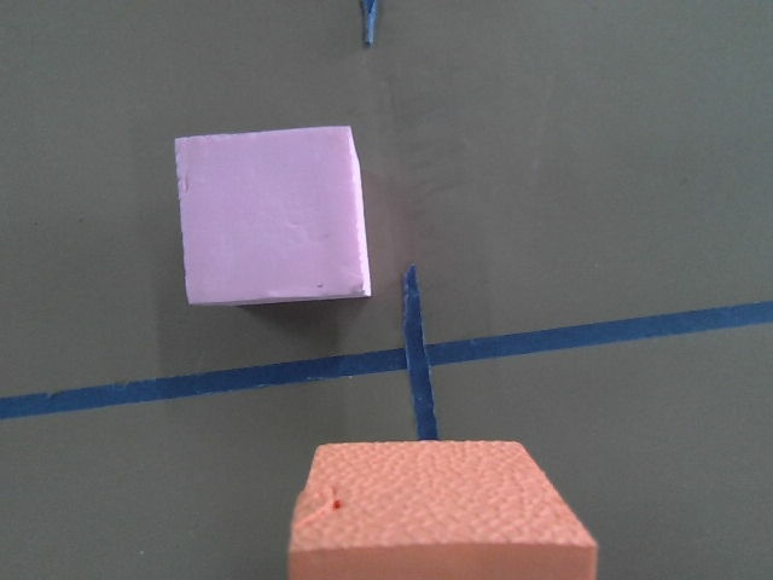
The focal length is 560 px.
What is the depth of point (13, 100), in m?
0.26
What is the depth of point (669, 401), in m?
0.25
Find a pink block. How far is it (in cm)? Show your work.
Location: (272, 216)
Edge pixels: (182, 223), (362, 210)
Size in the image = √((362 - 182)² + (223 - 210)²) = 180 px
Actual size ≈ 6.3 cm
Depth = focal length × actual size / size in the image = 560 × 6.3 / 180 = 19.6 cm
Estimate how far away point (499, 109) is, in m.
0.26
